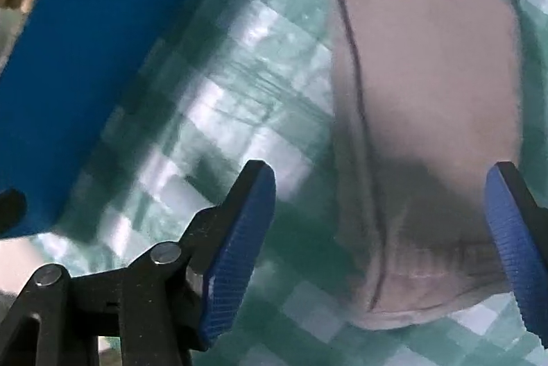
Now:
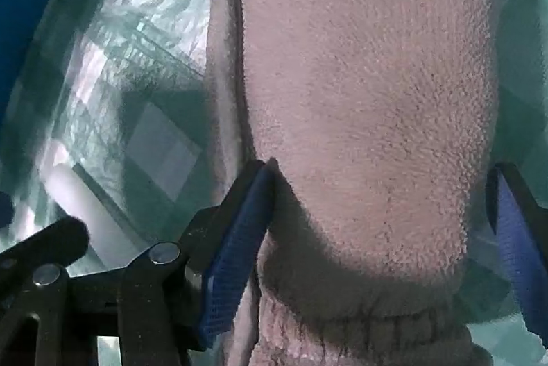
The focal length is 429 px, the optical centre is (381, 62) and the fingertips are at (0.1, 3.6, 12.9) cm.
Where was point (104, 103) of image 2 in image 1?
[221, 128]
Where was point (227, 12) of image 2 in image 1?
[352, 66]
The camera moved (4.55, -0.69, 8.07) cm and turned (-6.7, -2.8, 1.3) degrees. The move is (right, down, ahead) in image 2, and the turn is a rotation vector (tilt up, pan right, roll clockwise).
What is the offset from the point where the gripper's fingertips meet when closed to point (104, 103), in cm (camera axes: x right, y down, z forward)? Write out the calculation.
Match in image 1: (221, 128)
Lens distortion: too large to triangulate
Depth by eye ≈ 17.0 cm
Right of the camera ≈ -13.0 cm
Down from the camera ≈ 1.9 cm
Offset = (right, down, depth) - fingertips = (-13.0, 1.9, 17.0) - (0.1, 3.6, 12.9) = (-13.1, -1.7, 4.1) cm
Between the fingers? no
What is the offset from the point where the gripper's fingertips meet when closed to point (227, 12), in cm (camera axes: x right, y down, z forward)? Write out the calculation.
Match in image 1: (352, 66)
Lens distortion: small
Without the rotation = (352, 66) rotated by (6.7, 2.8, -1.3) degrees = (372, 16)
Disparity in x = 372 - 227 = 145 px
Pixels from centre = 372 - 381 = -9 px
Depth = (focal length × move right - pixels from centre × move ahead) / disparity = (429 × 4.55 - (-9) × 8.07) / 145 = (1951.95 - (-72.63)) / 145 = 2024.58 / 145 = 14.0 cm
Right of the camera ≈ -5.3 cm
Down from the camera ≈ -1.7 cm
Offset = (right, down, depth) - fingertips = (-5.3, -1.7, 14.0) - (0.1, 3.6, 12.9) = (-5.4, -5.3, 1.1) cm
Between the fingers? no
